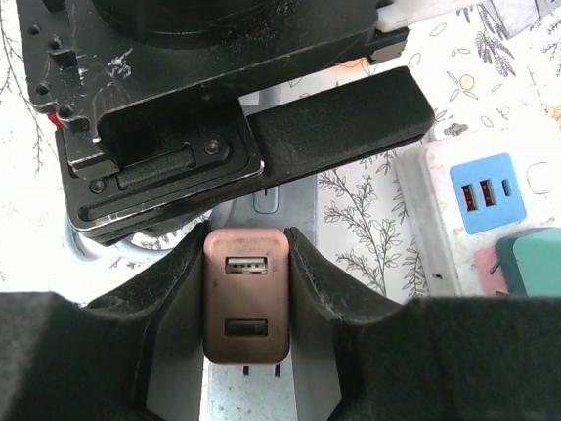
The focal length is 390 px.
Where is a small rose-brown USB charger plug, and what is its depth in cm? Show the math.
Position in the image: (245, 310)
Edges: (246, 228), (246, 365)
Size in pixels = 365 - 228 = 137 px
Physical size ≈ 3.9 cm
Distance from the camera = focal length × physical size / size in pixels = 390 × 3.9 / 137 = 11.1 cm
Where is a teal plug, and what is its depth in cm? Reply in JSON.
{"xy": [533, 260], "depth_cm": 16.3}
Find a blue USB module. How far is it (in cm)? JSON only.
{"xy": [488, 190], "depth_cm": 18.7}
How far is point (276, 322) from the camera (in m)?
0.11
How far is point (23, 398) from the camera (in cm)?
3.2
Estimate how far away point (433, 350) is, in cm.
3.3
